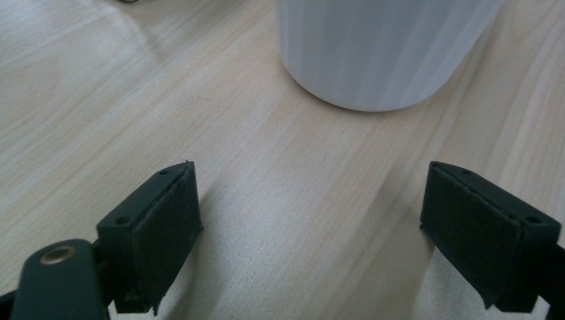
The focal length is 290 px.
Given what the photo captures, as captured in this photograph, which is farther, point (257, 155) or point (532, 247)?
point (257, 155)

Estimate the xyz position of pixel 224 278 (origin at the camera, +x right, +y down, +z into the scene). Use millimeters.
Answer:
(-19, 38, 94)

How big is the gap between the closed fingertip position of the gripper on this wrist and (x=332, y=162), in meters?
0.012

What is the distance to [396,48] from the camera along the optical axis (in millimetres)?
94

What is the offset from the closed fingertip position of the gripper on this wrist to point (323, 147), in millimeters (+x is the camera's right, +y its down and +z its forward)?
(7, -13, 5)

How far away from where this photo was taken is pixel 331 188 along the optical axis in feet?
0.360

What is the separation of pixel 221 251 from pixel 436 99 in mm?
113

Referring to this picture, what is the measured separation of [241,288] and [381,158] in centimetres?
7.2

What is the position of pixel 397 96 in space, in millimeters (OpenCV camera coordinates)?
(46, -25, 115)

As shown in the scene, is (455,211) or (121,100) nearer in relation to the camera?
(455,211)

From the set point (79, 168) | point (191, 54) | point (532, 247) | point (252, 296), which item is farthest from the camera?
point (191, 54)

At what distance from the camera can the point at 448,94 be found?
0.133 m

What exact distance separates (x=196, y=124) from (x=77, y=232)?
5.8cm

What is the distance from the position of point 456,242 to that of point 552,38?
0.150 metres

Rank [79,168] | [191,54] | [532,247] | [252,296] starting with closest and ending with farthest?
1. [532,247]
2. [252,296]
3. [79,168]
4. [191,54]

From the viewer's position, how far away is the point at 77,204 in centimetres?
10.5

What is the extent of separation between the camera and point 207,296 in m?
0.091

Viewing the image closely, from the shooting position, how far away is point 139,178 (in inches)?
4.34

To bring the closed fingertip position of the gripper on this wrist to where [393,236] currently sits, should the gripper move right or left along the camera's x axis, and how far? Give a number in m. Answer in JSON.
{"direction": "right", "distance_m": 0.029}

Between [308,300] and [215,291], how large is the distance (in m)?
0.030

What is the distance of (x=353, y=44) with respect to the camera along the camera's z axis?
0.315 ft

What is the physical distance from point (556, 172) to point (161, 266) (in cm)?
14.6

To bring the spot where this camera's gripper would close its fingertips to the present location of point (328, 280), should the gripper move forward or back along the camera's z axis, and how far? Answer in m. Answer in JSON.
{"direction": "back", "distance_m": 0.020}

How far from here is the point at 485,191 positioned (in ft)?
0.231

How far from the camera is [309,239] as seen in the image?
3.95 inches

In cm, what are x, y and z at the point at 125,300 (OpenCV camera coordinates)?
(-3.4, 3.1, 6.3)
